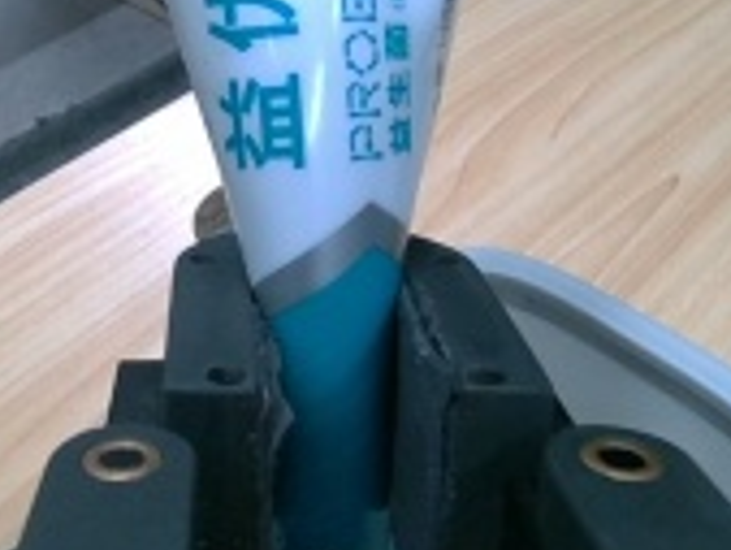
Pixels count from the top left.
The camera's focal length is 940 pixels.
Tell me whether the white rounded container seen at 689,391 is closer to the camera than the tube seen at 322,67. No
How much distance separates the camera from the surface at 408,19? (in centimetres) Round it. Approx. 8 cm
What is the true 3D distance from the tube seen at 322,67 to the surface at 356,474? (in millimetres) Approx. 38 mm
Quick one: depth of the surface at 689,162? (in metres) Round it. Approx. 0.36 m
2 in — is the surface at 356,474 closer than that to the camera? No
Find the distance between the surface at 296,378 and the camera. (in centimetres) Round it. Approx. 9 cm
